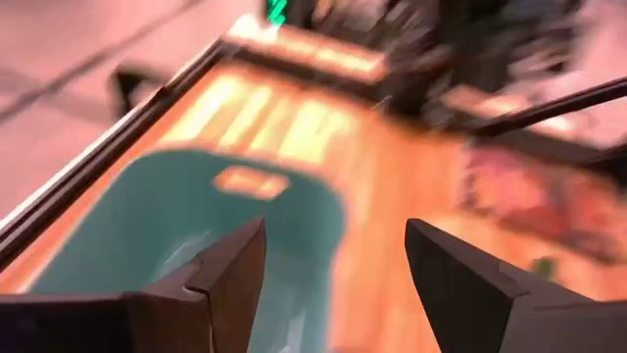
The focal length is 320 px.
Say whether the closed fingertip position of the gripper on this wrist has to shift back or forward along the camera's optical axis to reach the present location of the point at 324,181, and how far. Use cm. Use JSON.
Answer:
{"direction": "forward", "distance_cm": 16.0}

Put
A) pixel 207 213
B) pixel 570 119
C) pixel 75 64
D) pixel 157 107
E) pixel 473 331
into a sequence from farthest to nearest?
pixel 75 64
pixel 570 119
pixel 157 107
pixel 207 213
pixel 473 331

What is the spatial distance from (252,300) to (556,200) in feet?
1.786

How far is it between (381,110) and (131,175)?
41.7 cm

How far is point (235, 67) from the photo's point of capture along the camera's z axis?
0.586 m

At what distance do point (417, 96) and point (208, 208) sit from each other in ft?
1.276

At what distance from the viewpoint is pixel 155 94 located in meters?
0.466

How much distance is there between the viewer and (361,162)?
472mm

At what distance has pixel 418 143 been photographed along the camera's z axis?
521 millimetres

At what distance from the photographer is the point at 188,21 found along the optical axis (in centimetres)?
246.1

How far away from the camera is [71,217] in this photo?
0.340 metres

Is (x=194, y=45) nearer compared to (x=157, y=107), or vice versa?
(x=157, y=107)

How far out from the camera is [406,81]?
0.522 m

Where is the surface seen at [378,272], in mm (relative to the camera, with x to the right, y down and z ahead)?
(71, 106, 359)

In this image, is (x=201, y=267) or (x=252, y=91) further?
(x=252, y=91)

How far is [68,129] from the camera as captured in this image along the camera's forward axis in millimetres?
1556

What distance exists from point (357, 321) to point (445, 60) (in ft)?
1.250

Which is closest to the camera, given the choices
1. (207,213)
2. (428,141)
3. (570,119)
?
(207,213)

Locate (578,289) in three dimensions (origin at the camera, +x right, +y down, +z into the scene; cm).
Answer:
(32.0, 13.5, 38.2)

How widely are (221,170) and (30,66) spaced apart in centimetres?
229.8

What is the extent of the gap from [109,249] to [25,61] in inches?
92.54

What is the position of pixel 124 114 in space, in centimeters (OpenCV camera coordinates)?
(-28.7, -9.7, 47.3)

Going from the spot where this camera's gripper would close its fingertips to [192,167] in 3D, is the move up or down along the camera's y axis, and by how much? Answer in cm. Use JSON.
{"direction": "up", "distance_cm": 2.9}

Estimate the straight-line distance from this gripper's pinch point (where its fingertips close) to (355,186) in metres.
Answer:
0.333

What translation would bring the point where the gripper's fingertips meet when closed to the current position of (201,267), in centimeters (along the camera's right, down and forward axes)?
(-3.5, 0.0, -4.0)

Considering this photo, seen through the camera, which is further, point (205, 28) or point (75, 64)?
point (205, 28)

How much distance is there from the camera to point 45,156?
142.7 centimetres
